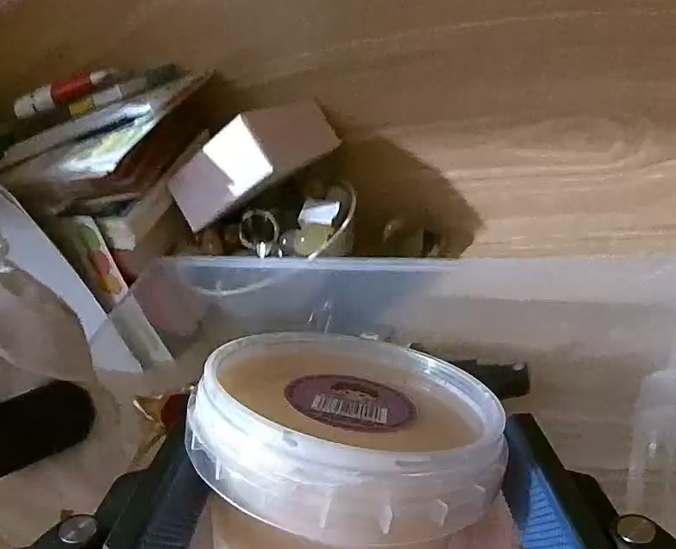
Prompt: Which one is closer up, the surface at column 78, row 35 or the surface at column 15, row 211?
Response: the surface at column 15, row 211

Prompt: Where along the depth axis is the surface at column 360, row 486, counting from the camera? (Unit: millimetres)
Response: 82 mm

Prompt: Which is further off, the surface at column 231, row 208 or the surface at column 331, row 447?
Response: the surface at column 231, row 208

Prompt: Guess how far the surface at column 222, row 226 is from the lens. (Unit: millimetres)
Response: 295 mm

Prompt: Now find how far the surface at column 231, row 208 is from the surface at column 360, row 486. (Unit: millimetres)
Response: 223 mm

